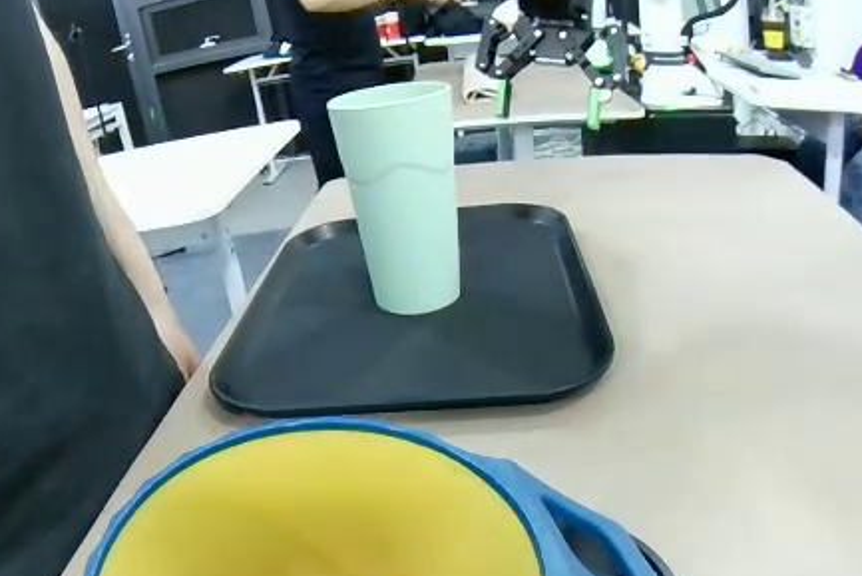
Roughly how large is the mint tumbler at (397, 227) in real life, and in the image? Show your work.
Physical size ~ 17.0 cm
Opposite edges: (389, 86), (402, 312)
Size in the image = sqrt((402 - 389)**2 + (312 - 86)**2) = 226 px
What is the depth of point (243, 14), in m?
4.775
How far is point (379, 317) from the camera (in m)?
0.534
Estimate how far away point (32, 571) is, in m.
0.360
